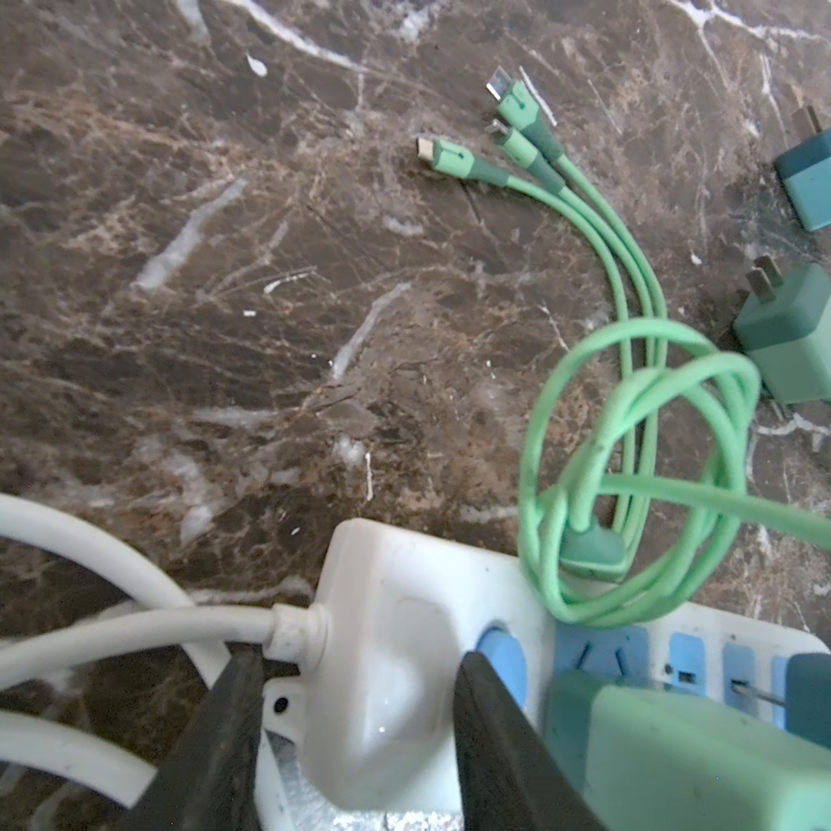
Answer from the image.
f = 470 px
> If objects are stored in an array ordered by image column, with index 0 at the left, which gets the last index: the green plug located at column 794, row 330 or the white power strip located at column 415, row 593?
The green plug.
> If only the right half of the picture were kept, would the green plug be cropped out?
No.
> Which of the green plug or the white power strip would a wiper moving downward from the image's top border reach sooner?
The green plug.
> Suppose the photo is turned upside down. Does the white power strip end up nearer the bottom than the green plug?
No.
